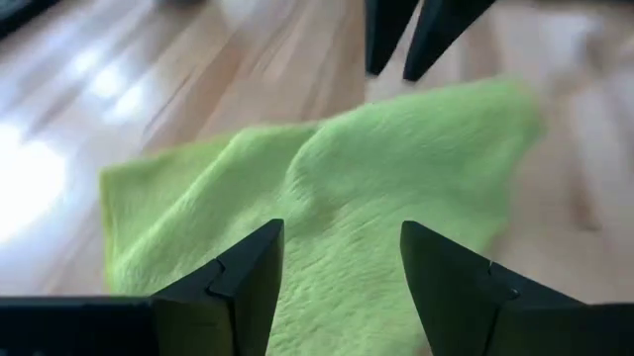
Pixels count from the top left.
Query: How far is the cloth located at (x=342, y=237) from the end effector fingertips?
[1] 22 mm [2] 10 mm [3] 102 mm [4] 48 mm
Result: [3]
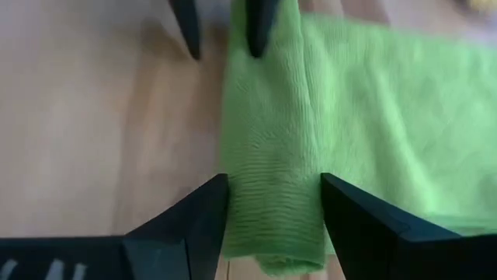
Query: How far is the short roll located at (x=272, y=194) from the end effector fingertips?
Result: 9 mm.
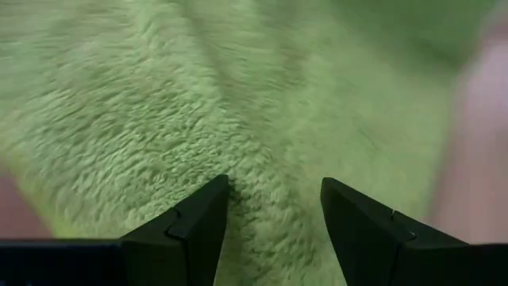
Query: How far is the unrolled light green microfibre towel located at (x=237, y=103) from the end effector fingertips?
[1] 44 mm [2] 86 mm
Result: [1]
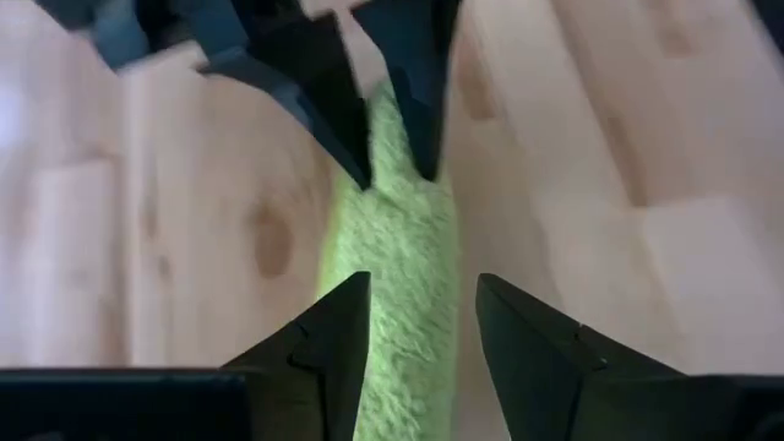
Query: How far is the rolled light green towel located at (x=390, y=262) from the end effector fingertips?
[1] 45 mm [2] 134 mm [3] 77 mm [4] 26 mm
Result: [4]
